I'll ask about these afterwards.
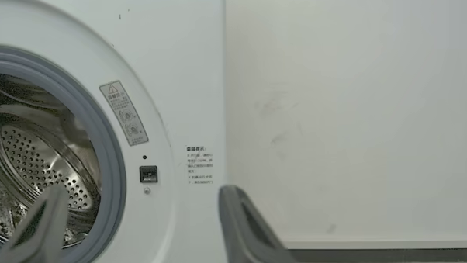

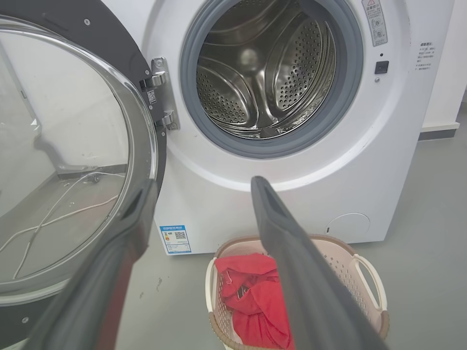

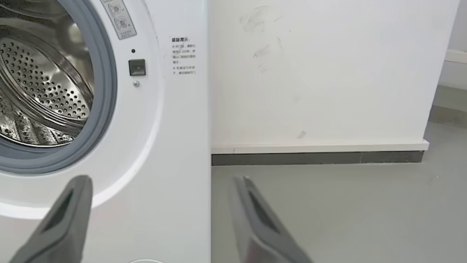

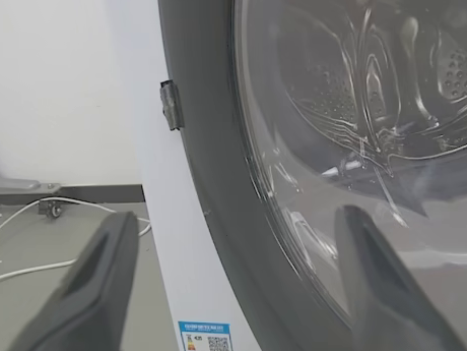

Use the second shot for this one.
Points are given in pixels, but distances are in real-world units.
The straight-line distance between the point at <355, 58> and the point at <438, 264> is 56 cm.
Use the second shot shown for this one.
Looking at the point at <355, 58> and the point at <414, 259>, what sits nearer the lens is the point at <355, 58>.
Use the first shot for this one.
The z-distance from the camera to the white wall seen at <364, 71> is 103 cm.
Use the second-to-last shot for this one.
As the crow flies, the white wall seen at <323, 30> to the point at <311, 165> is 41 cm.
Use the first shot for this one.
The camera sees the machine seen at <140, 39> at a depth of 41 cm.
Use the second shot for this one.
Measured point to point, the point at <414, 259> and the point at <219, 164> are 57 cm apart.
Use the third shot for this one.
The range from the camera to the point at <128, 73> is 46 cm.
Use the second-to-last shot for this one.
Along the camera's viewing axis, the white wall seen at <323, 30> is 103 cm out.
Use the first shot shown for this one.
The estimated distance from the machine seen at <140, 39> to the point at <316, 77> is 68 cm.
